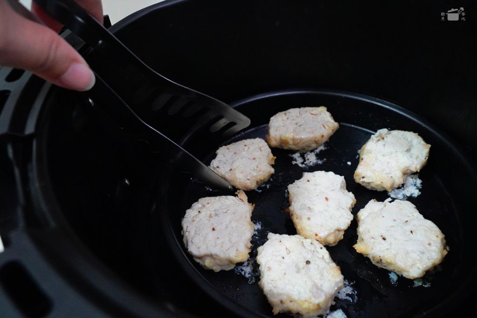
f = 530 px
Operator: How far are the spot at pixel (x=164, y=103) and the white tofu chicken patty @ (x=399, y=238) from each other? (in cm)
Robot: It comes to 15.6cm.
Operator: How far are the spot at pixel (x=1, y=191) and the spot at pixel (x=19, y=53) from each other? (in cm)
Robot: It comes to 5.3cm.
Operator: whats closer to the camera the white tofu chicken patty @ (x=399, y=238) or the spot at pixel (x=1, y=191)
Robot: It's the spot at pixel (x=1, y=191).
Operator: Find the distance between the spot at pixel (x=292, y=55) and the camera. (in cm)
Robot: Close to 36.7cm.
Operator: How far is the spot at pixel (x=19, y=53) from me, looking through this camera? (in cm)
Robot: Depth: 19.7cm.
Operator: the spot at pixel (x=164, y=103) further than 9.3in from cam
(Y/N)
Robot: Y
